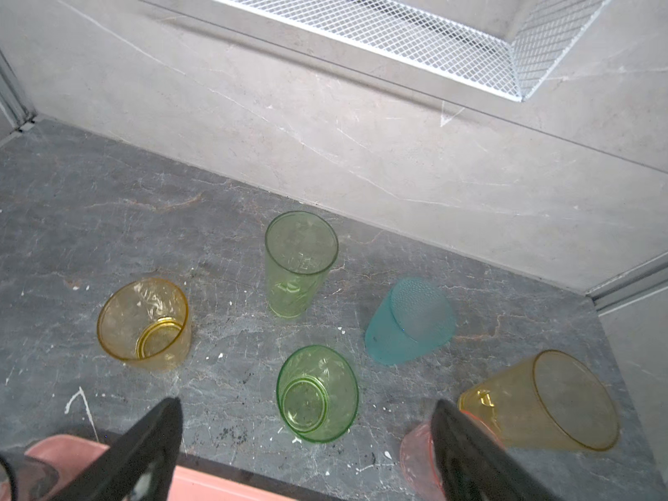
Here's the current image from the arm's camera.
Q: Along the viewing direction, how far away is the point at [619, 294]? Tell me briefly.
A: The point at [619, 294] is at a depth of 58.6 centimetres.
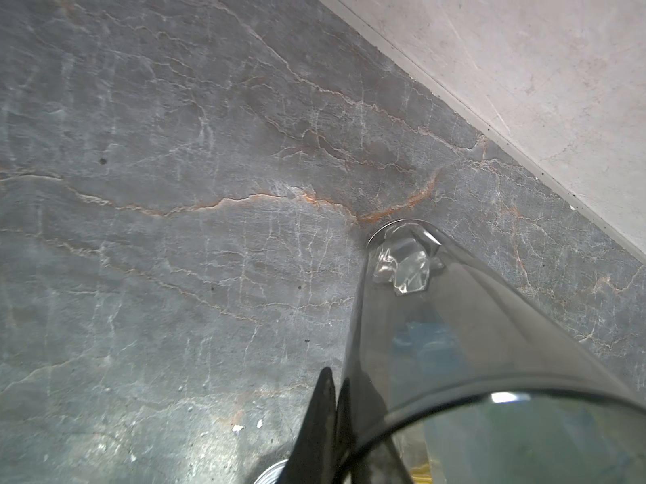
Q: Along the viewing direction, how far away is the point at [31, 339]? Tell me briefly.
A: The point at [31, 339] is at a depth of 16.0 centimetres.
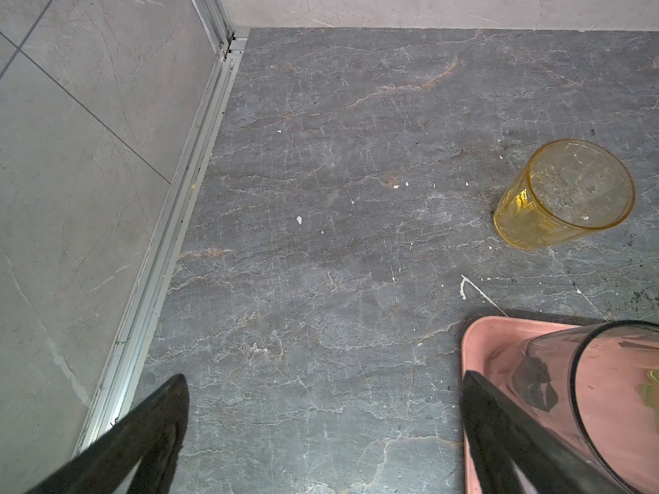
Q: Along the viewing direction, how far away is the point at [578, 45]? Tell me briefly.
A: The point at [578, 45] is at a depth of 39.3 centimetres.
